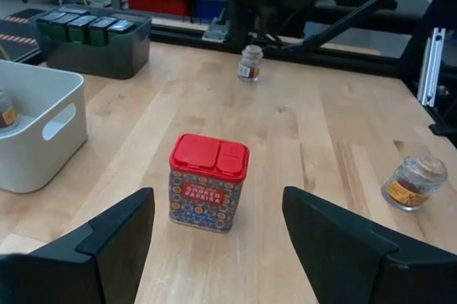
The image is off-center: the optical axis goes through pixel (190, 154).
- Report the vector from the camera to the jar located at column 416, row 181 as three numbers in centimetres, with axes x right, y down, z forward.
= (23.7, 2.8, 28.4)
